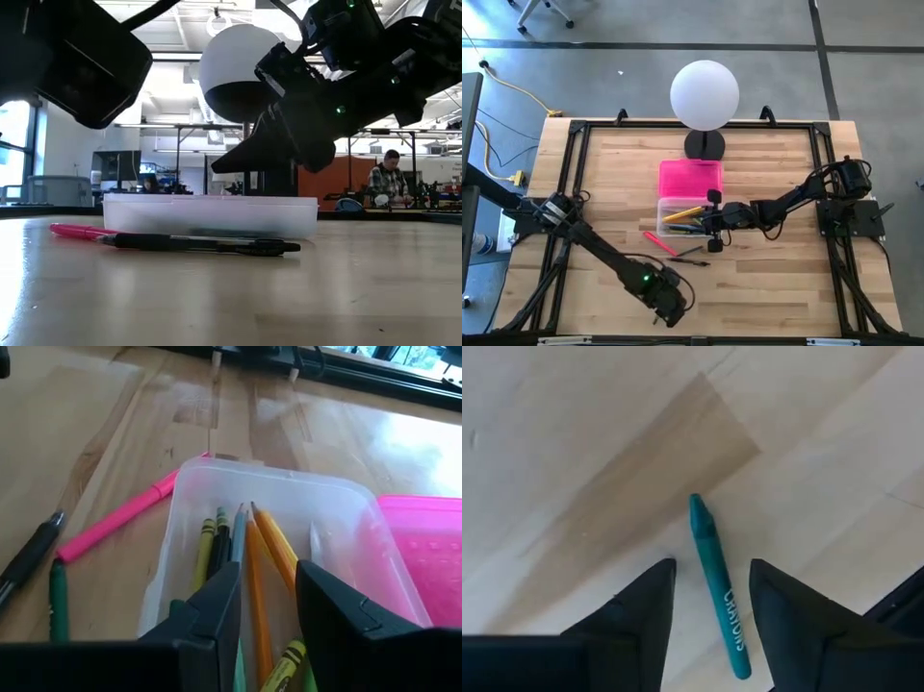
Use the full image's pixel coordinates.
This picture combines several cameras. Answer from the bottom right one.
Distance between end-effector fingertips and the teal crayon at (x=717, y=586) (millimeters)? 4mm
